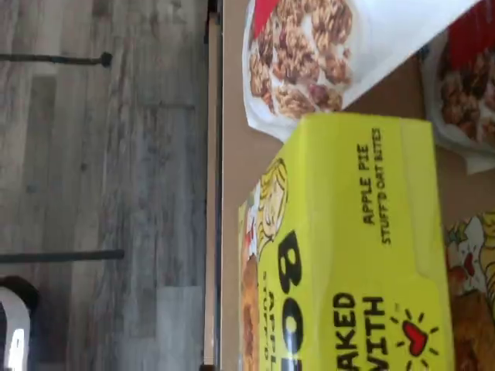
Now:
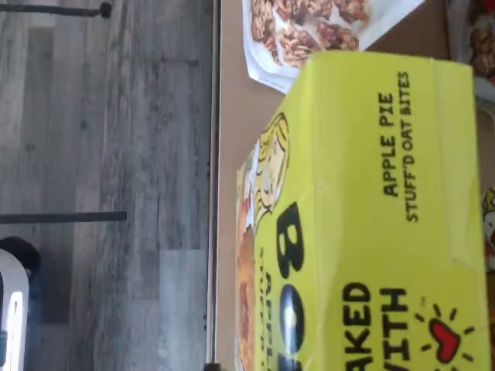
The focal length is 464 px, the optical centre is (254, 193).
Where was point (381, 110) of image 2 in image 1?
[359, 157]
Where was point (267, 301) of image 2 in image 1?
[271, 315]
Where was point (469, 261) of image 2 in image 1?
[431, 275]
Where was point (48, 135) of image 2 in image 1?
[49, 177]
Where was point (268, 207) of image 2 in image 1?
[270, 236]
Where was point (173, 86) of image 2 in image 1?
[170, 129]
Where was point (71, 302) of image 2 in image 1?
[68, 341]
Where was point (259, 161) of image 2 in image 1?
[260, 198]
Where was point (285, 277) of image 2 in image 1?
[286, 292]
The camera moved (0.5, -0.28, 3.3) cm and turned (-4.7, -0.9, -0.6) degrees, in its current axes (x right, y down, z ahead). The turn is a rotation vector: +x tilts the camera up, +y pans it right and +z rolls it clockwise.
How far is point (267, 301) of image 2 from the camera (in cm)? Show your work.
Same point in image 1: (271, 315)
Lens distortion: small
Corrected for the turn = (271, 315) rotated by (4.7, 0.9, 0.6) degrees = (277, 275)
Shift in y = 275 - 301 = -26 px
Pixels from centre = 275 - 193 = 82 px
Depth = (focal length · move down - pixels from centre · move ahead) / shift = (464 · (-0.28) - 82 · 3.3) / (-26) = (-129.92 - 270.6) / (-26) = -400.52 / (-26) = 15.4 cm
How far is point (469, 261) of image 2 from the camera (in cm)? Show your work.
Same point in image 1: (431, 275)
Lens distortion: small
Corrected for the turn = (431, 275) rotated by (4.7, 0.9, 0.6) degrees = (437, 238)
Shift in x = 437 - 469 = -32 px
Pixels from centre = 437 - 254 = 183 px
Depth = (focal length · move right - pixels from centre · move ahead) / shift = (464 · 0.5 - 183 · 3.3) / (-32) = (232 - 603.9) / (-32) = -371.9 / (-32) = 11.6 cm
